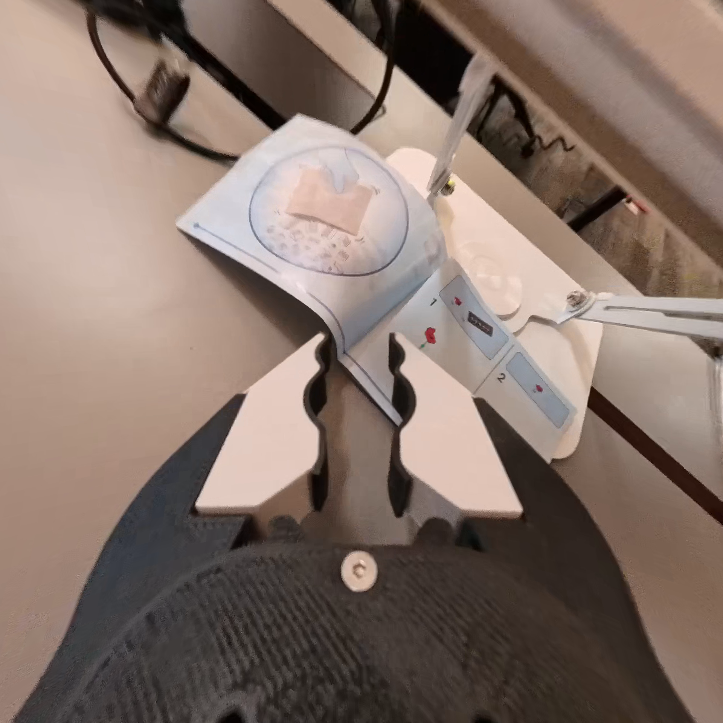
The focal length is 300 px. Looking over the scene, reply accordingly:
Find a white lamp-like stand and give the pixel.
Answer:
(528,313)

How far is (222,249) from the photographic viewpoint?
14.8 centimetres

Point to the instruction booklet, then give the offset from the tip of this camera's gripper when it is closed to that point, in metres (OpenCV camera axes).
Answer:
(313,219), offset (-0.024, -0.057, 0.000)

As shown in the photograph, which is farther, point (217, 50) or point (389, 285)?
point (217, 50)

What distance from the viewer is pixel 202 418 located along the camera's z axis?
0.433ft

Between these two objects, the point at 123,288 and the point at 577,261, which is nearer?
the point at 123,288

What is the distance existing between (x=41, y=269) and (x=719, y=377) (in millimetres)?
530

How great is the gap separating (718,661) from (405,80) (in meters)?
0.497

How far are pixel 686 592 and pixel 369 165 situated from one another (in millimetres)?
333

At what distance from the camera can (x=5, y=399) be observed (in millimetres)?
111

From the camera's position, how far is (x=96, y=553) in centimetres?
10.6

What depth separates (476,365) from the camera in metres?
0.192

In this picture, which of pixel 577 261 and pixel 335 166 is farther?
pixel 577 261

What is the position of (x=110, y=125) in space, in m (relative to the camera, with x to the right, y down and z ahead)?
(-0.135, -0.128, 0.164)

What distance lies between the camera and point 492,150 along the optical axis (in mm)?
1648

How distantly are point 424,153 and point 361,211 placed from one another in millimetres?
141

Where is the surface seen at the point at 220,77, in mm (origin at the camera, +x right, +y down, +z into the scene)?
(-99, -199, 213)

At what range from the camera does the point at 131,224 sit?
150 mm

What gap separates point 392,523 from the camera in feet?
0.479
